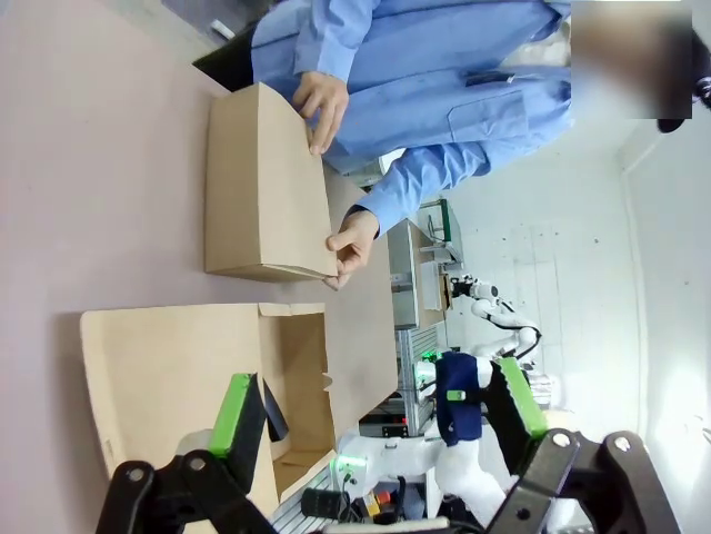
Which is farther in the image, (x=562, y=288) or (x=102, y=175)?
(x=562, y=288)

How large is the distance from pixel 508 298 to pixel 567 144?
4.999 feet

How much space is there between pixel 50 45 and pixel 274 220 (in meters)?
0.333

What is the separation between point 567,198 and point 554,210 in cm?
17.7

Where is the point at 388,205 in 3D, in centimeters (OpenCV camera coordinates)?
(6.1, -12.5, 73.7)

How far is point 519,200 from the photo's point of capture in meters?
3.496

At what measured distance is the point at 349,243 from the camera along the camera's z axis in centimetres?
64.9

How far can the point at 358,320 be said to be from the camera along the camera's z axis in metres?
0.959

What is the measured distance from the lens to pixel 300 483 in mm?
480

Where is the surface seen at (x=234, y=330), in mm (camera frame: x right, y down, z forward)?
(-124, 60, 401)

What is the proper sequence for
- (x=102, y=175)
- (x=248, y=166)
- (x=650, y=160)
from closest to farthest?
1. (x=102, y=175)
2. (x=248, y=166)
3. (x=650, y=160)

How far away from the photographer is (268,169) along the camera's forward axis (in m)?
0.477

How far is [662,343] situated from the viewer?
2761mm

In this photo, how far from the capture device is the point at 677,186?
8.040 feet

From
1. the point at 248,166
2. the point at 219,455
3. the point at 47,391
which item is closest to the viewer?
the point at 219,455

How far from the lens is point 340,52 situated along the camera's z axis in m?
0.570

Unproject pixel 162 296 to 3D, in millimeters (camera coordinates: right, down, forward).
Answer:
(-211, 26, 408)

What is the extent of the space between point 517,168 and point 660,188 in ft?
4.541

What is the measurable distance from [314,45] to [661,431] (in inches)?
154.20

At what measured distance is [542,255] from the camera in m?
3.394

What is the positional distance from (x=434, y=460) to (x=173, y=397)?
0.885 metres

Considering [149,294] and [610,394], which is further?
[610,394]

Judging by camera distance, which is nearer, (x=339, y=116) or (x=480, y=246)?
(x=339, y=116)
